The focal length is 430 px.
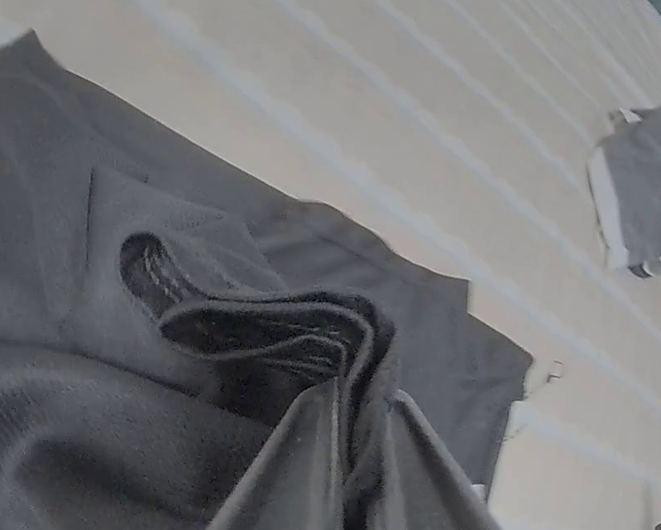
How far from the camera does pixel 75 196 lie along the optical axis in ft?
0.512

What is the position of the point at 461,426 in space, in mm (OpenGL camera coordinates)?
(72, -92, -235)

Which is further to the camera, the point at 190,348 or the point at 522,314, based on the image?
the point at 522,314

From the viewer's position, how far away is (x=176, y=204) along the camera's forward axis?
17.3cm

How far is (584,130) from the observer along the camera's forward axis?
418 millimetres

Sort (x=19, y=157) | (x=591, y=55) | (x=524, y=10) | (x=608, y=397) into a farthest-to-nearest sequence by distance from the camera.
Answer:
(x=591, y=55) > (x=524, y=10) > (x=608, y=397) > (x=19, y=157)

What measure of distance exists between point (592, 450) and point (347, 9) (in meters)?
0.409

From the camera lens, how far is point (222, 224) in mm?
178

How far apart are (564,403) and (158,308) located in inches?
12.04

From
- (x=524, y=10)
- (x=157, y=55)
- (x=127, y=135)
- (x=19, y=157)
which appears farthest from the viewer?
(x=524, y=10)

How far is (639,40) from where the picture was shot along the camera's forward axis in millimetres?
647

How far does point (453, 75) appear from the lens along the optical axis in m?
0.323

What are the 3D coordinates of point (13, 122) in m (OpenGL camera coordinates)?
(-0.131, 0.052, -0.146)

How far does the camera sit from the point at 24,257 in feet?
0.481

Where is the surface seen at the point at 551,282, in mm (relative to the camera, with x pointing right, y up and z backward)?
(180, -20, -331)

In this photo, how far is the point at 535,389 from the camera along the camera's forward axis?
300 mm

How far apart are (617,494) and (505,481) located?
16.7 cm

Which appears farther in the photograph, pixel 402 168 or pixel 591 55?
pixel 591 55

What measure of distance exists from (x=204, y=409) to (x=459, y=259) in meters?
0.191

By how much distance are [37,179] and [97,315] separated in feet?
0.190

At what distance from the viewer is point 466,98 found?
1.063 feet

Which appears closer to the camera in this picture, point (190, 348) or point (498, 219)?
point (190, 348)

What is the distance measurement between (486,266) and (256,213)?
175 millimetres
